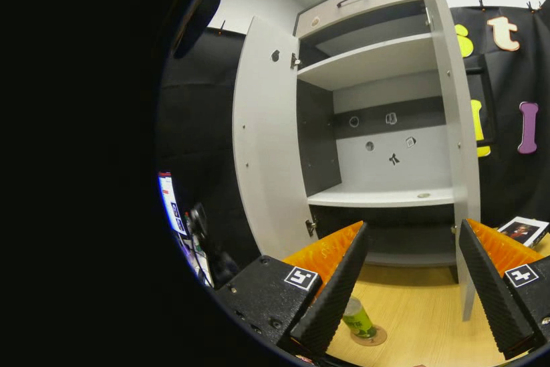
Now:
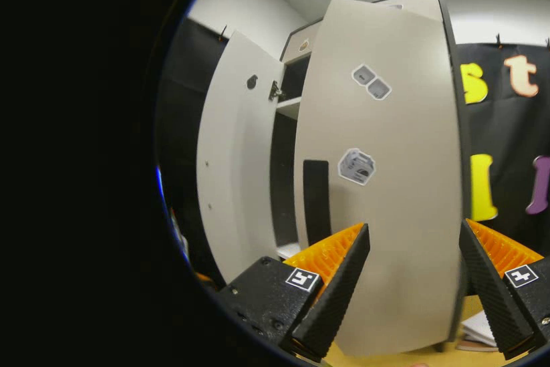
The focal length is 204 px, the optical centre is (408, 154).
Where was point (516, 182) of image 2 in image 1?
[505, 124]
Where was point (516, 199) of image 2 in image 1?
[507, 140]
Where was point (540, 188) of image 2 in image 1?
[529, 130]
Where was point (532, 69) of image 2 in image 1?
[513, 27]
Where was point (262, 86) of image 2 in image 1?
[284, 58]
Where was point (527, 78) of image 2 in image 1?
[509, 35]
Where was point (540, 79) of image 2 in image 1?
[522, 36]
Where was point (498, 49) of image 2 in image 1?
[481, 11]
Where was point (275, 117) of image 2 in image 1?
[296, 83]
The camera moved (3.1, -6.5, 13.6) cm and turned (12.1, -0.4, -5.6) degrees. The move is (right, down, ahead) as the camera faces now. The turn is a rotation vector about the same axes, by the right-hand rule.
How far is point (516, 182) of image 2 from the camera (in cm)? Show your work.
In image 1: (505, 124)
Lens distortion: too large to triangulate
Depth by eye ≈ 75.3 cm
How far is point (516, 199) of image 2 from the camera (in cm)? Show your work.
In image 1: (507, 140)
Lens distortion: too large to triangulate
Depth by eye ≈ 74.5 cm
